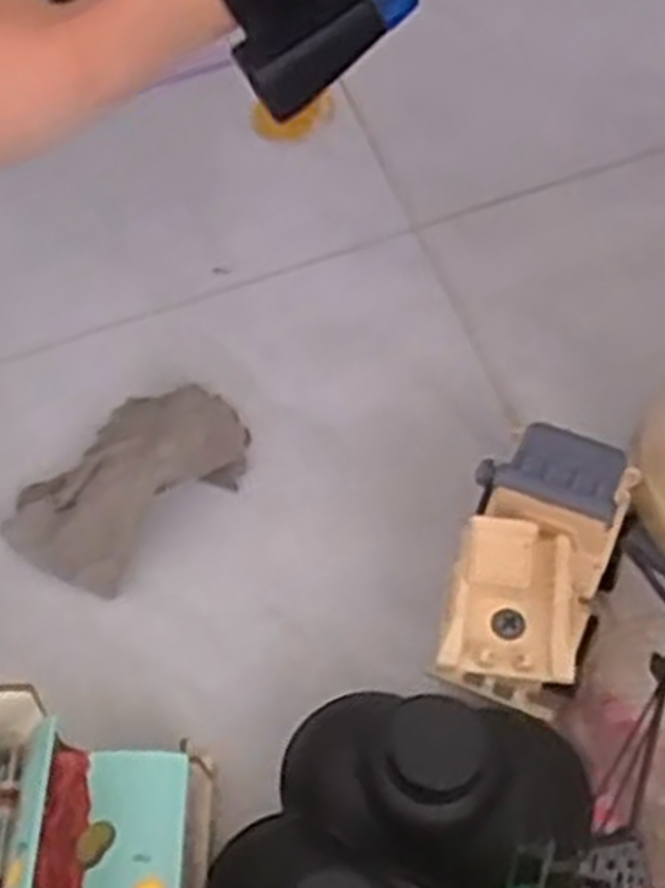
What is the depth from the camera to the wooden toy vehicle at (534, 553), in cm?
47.4
